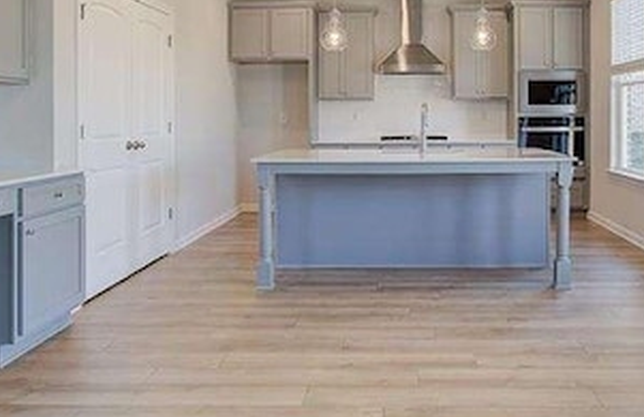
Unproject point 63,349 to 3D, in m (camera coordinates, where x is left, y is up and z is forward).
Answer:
(1.26, -0.67, 3.37)

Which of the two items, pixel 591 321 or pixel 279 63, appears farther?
pixel 279 63

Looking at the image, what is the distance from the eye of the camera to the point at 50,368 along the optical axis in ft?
10.3

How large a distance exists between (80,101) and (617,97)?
4784 mm

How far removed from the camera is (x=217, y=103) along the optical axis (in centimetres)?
656

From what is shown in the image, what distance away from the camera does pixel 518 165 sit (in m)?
4.01

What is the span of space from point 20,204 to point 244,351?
1260 millimetres

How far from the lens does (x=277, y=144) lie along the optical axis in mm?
7468

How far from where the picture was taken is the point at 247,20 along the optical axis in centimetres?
682

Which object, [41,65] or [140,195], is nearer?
[41,65]

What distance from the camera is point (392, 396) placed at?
2.69 m

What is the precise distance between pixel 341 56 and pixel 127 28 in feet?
10.0

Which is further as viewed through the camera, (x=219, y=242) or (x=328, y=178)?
(x=219, y=242)

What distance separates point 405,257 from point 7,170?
2.64 meters

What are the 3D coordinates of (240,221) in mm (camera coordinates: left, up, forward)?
(840, -103, 6892)

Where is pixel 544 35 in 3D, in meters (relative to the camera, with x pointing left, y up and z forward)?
(-2.46, 1.91, 6.50)

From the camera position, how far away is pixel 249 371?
3.01 metres

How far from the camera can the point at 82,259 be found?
3658mm

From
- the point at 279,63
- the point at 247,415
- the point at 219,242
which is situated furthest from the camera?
the point at 279,63

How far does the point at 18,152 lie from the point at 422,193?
2595 mm

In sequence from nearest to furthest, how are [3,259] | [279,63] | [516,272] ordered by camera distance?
[3,259]
[516,272]
[279,63]

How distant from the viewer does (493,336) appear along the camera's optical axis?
3307mm

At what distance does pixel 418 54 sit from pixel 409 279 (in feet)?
8.47
